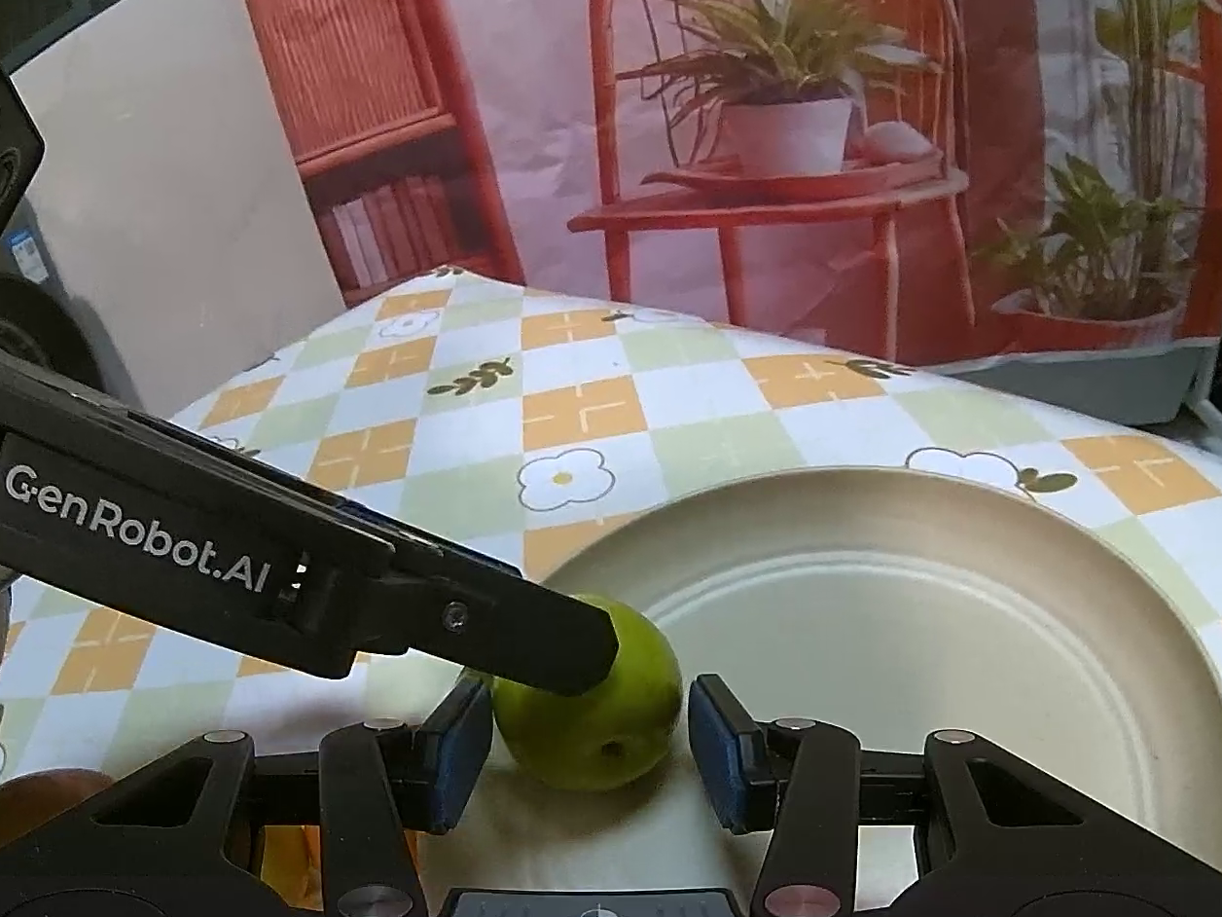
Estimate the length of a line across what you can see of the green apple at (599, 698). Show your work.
Actual size ≈ 4.3 cm
Endpoints: (528, 771), (663, 634)
Size in the image = √((663 − 528)² + (771 − 634)²) = 192 px
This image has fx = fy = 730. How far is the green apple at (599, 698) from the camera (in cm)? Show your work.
Depth = focal length × actual size ÷ size in the image = 730 × 4.3 ÷ 192 = 16.3 cm
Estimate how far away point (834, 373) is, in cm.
32.5
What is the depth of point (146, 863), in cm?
5.4
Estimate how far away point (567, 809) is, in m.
0.169
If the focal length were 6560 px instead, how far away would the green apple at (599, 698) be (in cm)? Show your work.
Depth = focal length × actual size ÷ size in the image = 6560 × 4.3 ÷ 192 = 146.9 cm
